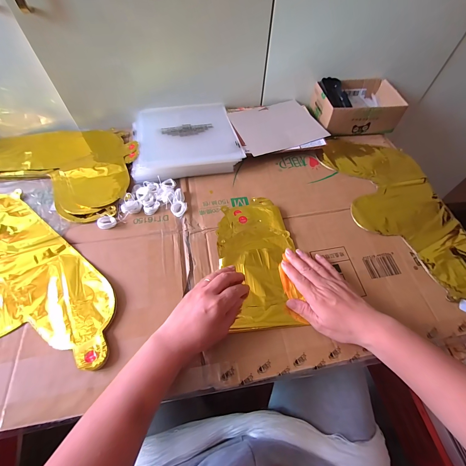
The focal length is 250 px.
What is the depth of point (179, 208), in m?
0.458
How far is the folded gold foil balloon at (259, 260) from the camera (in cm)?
42.0
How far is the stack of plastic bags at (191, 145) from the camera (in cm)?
55.5
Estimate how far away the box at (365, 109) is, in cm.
60.3
